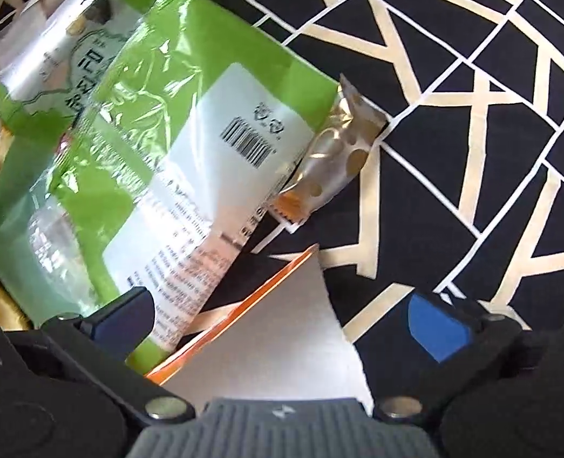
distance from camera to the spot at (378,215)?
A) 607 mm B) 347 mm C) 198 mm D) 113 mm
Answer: C)
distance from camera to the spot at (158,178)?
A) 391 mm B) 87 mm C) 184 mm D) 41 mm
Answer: C)
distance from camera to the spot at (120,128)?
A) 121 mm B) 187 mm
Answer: B)
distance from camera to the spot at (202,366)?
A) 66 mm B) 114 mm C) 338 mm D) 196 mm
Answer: D)
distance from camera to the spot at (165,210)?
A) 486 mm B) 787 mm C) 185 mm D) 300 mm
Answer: C)
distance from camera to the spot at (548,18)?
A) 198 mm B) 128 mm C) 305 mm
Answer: A)
